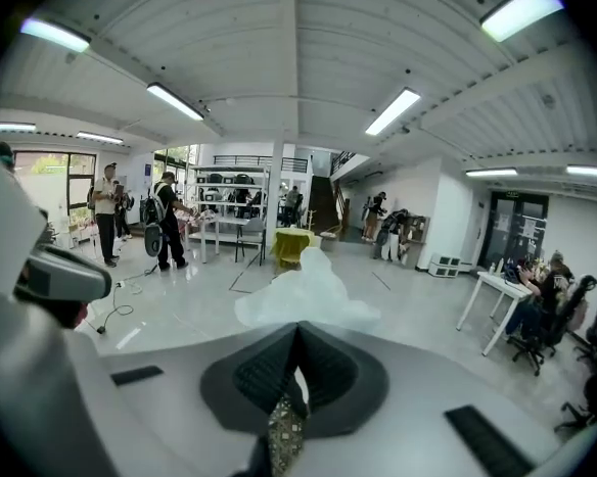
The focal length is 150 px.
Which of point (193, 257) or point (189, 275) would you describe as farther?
point (193, 257)

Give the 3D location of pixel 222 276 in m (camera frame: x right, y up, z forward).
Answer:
(-1.129, -0.554, 2.100)

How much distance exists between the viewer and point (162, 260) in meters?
1.944

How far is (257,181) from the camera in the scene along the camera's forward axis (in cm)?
373.2

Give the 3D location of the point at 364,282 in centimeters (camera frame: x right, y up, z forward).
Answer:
(112.0, -73.9, 243.4)

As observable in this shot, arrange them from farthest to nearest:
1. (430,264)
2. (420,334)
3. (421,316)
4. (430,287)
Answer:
(430,264)
(430,287)
(421,316)
(420,334)

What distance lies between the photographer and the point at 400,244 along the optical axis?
11.480 feet

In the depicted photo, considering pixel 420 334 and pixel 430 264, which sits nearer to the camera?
pixel 420 334

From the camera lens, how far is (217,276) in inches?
82.01

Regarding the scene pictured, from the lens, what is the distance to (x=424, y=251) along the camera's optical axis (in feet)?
10.079

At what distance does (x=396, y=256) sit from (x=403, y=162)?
2.774m

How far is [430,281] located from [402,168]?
331.2 cm

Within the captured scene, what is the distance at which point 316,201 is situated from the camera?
730.4 cm

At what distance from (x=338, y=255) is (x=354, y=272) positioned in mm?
921

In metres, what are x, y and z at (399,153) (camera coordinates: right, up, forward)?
(2.599, 2.226, 3.326)

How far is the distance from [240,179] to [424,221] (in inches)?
172.60

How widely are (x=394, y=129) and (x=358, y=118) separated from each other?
2.512 ft

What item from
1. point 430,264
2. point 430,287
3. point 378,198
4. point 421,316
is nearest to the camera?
point 421,316

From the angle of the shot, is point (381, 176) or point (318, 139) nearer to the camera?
point (318, 139)

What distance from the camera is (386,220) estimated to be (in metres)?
3.632

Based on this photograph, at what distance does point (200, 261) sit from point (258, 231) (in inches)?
46.72

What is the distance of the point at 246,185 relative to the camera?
3.170 m

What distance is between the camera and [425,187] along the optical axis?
3.108 meters
